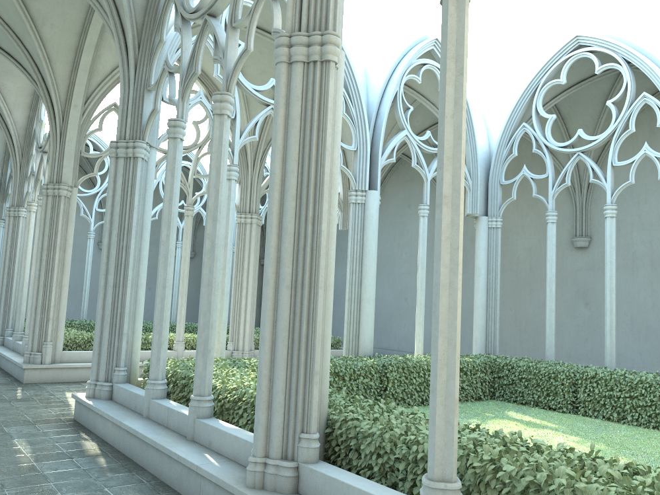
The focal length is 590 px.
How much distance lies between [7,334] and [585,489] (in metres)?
15.9

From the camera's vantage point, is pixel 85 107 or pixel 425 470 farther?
pixel 85 107

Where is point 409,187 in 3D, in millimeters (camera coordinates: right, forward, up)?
(3012, 22072, 2265)

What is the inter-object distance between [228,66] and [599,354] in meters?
13.3

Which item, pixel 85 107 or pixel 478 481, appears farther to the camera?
pixel 85 107

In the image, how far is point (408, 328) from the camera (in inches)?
842

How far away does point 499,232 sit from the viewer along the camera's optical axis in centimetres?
1358

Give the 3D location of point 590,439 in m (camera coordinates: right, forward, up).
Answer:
(3.72, 8.38, -2.75)

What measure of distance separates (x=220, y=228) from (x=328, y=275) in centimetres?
185

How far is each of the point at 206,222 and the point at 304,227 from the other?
6.25ft

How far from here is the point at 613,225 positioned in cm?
1146

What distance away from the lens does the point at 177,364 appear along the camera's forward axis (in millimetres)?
7913

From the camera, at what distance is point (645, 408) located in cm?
964

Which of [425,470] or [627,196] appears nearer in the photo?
[425,470]

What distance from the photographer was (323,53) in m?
4.86

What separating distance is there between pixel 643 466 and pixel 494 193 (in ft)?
35.1

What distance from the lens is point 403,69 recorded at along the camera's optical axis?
39.7ft

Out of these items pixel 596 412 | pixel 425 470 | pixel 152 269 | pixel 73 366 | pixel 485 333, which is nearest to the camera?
pixel 425 470

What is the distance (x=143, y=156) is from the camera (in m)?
8.57

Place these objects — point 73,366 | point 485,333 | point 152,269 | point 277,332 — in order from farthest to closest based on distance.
1. point 152,269
2. point 485,333
3. point 73,366
4. point 277,332

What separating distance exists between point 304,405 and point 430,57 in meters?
10.7

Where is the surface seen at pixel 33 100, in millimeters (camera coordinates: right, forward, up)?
(-7900, 15601, 3923)

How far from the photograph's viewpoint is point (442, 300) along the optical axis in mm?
3555
